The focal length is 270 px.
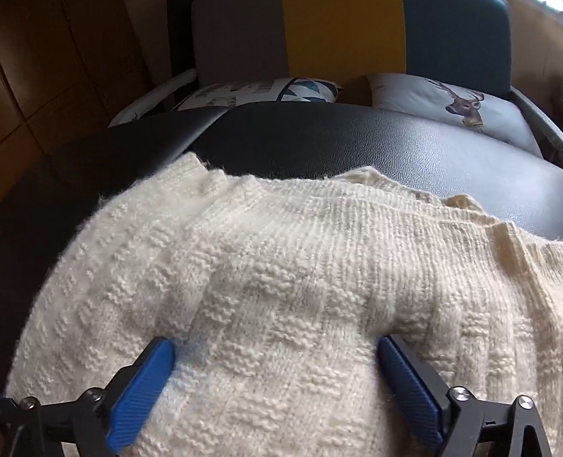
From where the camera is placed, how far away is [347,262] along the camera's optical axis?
12.3 centimetres

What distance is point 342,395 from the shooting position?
0.283ft

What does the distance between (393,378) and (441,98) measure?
0.70m

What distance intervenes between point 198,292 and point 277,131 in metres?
0.25

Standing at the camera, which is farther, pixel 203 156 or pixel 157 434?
pixel 203 156

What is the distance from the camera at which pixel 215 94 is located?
70.4 centimetres

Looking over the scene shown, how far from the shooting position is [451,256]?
0.12m

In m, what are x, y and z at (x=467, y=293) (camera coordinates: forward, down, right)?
(0.101, 0.028, 0.090)

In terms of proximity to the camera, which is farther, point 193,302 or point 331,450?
point 193,302

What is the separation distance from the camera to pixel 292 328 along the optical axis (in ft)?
0.35

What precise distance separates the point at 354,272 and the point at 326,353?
0.04 m

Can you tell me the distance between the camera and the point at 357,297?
112mm

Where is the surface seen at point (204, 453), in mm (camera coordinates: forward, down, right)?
(70, 84, -29)

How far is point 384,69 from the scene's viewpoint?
0.68 meters

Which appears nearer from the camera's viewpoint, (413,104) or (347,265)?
(347,265)

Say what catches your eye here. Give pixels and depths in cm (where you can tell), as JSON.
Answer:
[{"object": "cream knitted sweater", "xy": [297, 305], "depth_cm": 11.2}, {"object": "striped headboard", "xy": [344, 21]}]

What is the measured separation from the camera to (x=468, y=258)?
0.12 meters

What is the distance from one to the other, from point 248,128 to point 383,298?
289 millimetres
